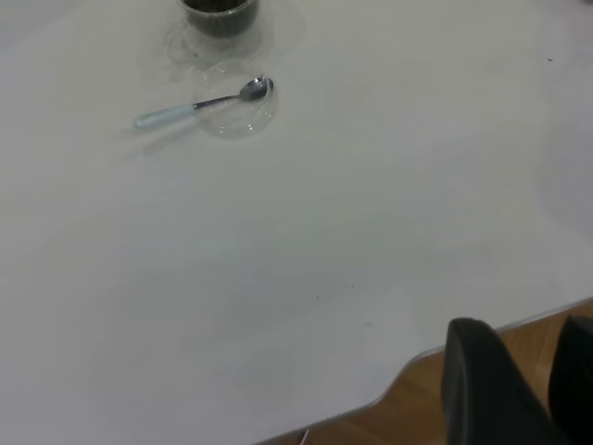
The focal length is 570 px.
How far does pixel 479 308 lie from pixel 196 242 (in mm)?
257

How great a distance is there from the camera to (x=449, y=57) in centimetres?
59.8

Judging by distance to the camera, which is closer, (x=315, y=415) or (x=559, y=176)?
(x=315, y=415)

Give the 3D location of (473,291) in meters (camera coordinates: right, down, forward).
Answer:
(0.147, 0.054, 0.488)

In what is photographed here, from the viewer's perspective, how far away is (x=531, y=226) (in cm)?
51.1

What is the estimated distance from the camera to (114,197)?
550 mm

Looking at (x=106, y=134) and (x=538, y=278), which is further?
(x=106, y=134)

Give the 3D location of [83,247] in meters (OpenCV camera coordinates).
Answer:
(-0.203, 0.018, 0.529)

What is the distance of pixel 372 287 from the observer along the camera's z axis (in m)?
0.495

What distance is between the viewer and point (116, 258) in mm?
522

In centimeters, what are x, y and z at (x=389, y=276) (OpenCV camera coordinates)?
(7.6, 4.2, 49.9)

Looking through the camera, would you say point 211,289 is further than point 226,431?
Yes

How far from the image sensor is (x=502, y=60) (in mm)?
592

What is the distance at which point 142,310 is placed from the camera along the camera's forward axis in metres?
0.499

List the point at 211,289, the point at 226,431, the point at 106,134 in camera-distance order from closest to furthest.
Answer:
the point at 226,431
the point at 211,289
the point at 106,134

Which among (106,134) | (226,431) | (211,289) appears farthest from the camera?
(106,134)

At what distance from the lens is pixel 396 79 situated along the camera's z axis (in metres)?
0.590

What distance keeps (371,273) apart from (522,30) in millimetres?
321

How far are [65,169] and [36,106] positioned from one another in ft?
0.298

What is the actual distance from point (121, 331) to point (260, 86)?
0.926 ft

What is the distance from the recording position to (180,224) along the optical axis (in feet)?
1.749

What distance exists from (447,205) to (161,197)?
0.271 meters

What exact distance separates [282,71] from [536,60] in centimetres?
26.2
